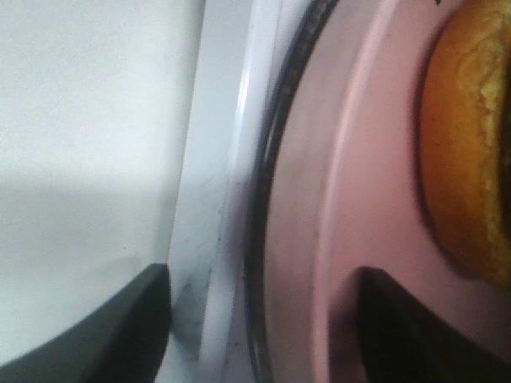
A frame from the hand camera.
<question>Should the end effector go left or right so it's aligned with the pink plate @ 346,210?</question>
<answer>Right</answer>
